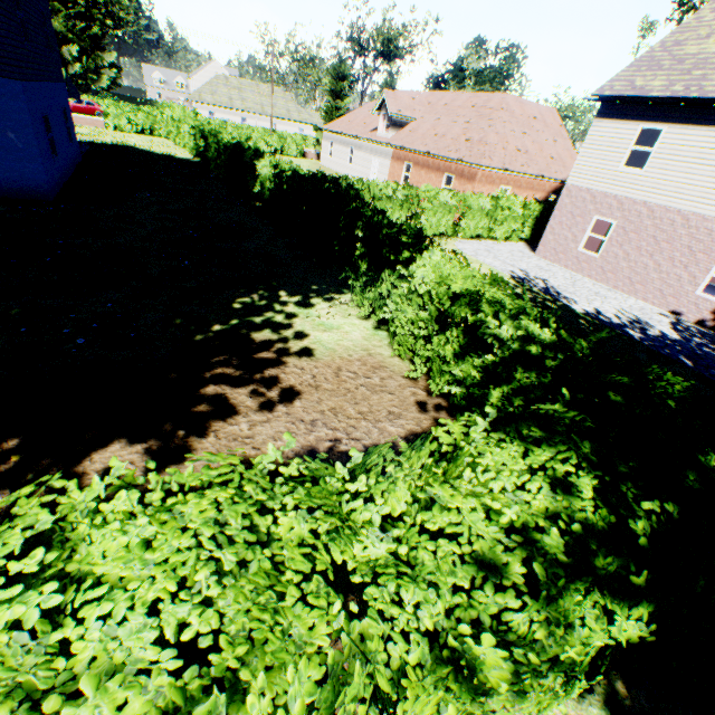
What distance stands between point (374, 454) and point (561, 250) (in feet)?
63.1

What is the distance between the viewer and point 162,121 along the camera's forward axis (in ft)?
117

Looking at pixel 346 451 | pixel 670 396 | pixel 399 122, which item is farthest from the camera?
pixel 399 122

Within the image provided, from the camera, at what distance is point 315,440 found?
537cm

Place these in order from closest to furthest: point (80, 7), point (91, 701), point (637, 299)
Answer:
point (91, 701)
point (637, 299)
point (80, 7)

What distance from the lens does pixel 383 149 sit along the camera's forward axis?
29.9 m

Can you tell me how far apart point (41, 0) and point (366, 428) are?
2357 cm

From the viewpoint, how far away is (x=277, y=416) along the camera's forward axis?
567 cm

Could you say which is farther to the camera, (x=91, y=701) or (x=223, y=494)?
(x=223, y=494)

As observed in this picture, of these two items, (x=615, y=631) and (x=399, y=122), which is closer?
(x=615, y=631)

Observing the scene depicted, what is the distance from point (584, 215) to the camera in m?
16.6

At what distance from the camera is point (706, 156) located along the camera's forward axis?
42.0 feet

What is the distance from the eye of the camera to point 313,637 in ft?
5.39

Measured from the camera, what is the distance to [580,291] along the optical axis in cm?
1475

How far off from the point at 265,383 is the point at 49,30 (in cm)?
2196

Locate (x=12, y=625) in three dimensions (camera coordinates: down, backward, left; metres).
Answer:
(1.50, -2.00, 1.93)

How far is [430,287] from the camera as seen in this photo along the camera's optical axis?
21.1 feet

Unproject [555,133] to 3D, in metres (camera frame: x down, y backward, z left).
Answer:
(-16.54, -26.39, -14.64)

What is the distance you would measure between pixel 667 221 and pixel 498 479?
17.1 meters

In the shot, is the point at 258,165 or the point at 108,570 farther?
the point at 258,165

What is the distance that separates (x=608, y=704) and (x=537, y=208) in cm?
2201

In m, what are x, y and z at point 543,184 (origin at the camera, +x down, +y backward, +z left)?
(-11.79, -24.42, -12.71)

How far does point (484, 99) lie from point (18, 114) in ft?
88.8
